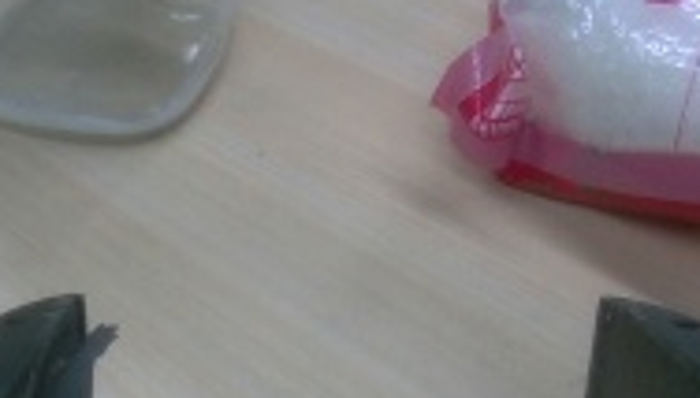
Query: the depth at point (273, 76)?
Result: 9.2 in.
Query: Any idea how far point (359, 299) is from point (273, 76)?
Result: 3.2 in.
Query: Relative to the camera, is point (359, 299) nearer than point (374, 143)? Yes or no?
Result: Yes.
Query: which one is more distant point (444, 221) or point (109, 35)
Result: Point (109, 35).
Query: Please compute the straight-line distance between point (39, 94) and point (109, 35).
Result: 1.2 in.
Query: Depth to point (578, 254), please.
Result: 7.7 in.
